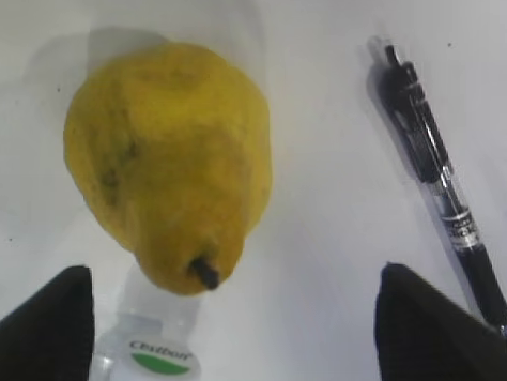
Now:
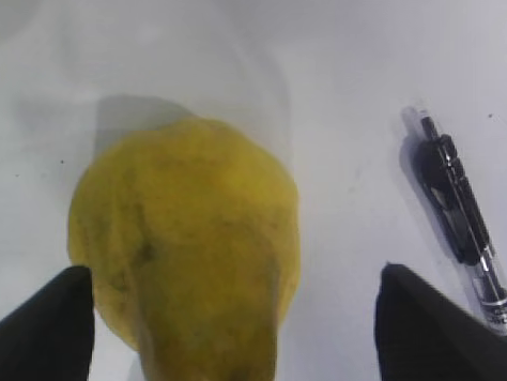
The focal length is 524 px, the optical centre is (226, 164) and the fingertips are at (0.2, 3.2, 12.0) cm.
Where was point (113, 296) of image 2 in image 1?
[106, 192]
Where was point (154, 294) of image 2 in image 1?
[139, 183]
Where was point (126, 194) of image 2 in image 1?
[113, 101]
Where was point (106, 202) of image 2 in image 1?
[96, 111]
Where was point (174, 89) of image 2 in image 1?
[158, 20]
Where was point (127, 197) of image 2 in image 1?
[114, 104]
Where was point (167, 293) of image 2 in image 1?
[150, 180]
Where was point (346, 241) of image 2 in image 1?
[317, 162]
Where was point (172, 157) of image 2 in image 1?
[153, 70]
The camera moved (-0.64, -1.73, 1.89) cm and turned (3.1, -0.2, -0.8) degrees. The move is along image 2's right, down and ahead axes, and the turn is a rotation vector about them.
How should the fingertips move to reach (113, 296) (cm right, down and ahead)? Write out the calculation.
In image 1: (106, 192)
Lens distortion: small
Without the rotation = (106, 192) rotated by (-3.1, 0.2, 0.8) degrees = (107, 219)
Shift in y = 219 - 296 = -77 px
Pixels from centre = 219 - 164 = 55 px
Depth = (focal length * move down - pixels from centre * move ahead) / shift = (524 * (-1.73) - 55 * 1.89) / (-77) = (-906.52 - 103.95) / (-77) = -1010.47 / (-77) = 13.1 cm
Right of the camera = (x - centre x) * depth / focal length = (113 - 226) * 13.1 / 524 = -2.8 cm
Down from the camera = (y - centre y) * depth / focal length = (296 - 164) * 13.1 / 524 = 3.3 cm
Offset = (right, down, depth) - fingertips = (-2.8, 3.3, 13.1) - (0.2, 3.2, 12.0) = (-3.0, 0.1, 1.1) cm
Between the fingers? maybe
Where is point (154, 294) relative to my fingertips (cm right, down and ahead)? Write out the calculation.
In image 1: (139, 183)
Lens distortion: small
Without the rotation = (139, 183) rotated by (-3.1, 0.2, 0.8) degrees = (140, 210)
Shift in y = 210 - 294 = -84 px
Pixels from centre = 210 - 164 = 46 px
Depth = (focal length * move down - pixels from centre * move ahead) / shift = (524 * (-1.73) - 46 * 1.89) / (-84) = (-906.52 - 86.94) / (-84) = -993.46 / (-84) = 11.8 cm
Right of the camera = (x - centre x) * depth / focal length = (154 - 226) * 11.8 / 524 = -1.6 cm
Down from the camera = (y - centre y) * depth / focal length = (294 - 164) * 11.8 / 524 = 2.9 cm
Offset = (right, down, depth) - fingertips = (-1.6, 2.9, 11.8) - (0.2, 3.2, 12.0) = (-1.8, -0.3, -0.2) cm
Between the fingers? yes
